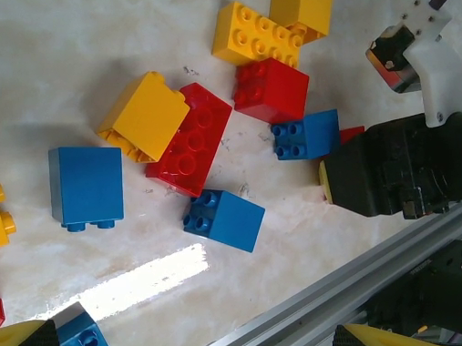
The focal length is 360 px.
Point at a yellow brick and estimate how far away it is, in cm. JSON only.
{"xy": [248, 37], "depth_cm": 23.9}
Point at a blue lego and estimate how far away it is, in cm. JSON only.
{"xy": [84, 174], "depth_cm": 18.0}
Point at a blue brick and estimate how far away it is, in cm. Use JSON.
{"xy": [311, 138], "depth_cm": 26.2}
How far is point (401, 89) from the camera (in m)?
0.241
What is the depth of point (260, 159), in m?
0.279
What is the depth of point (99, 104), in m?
0.212
